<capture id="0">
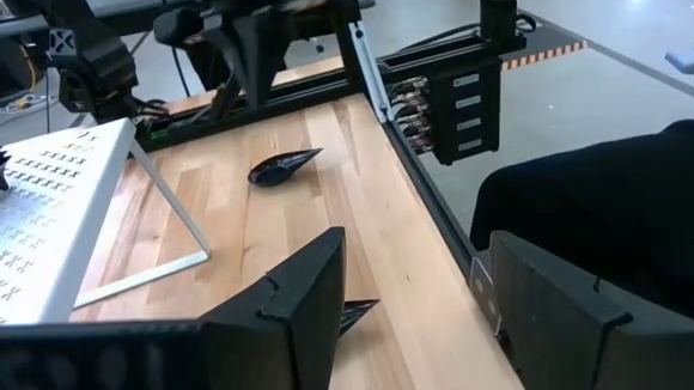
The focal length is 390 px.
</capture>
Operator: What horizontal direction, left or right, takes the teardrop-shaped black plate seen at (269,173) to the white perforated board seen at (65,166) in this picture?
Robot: left
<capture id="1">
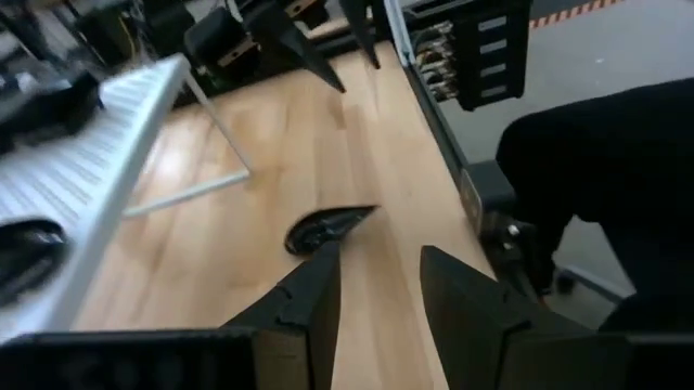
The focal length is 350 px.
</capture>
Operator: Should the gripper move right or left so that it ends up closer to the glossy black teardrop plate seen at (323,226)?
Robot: left
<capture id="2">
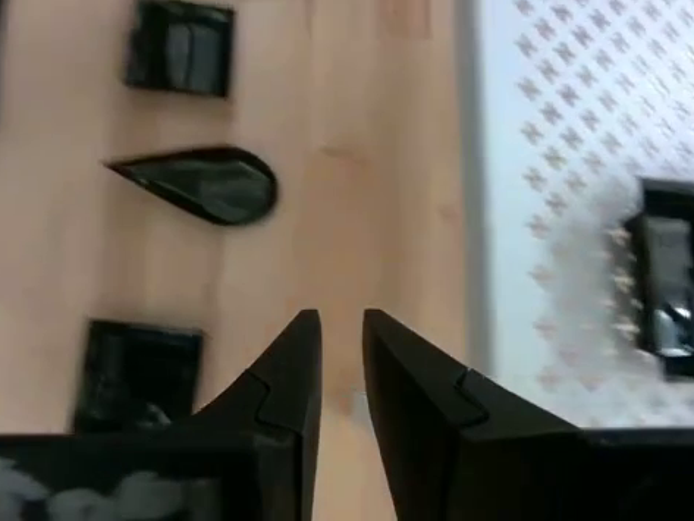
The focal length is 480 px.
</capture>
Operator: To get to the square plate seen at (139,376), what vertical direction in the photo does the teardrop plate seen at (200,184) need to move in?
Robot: down
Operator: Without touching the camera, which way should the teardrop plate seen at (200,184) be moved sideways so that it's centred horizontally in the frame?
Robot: right
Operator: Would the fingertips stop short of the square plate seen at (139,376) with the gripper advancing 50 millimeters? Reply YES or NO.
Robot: YES
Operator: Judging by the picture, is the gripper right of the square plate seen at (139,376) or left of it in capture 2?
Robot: right
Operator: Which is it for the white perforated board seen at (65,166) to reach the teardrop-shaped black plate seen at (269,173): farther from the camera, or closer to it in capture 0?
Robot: farther
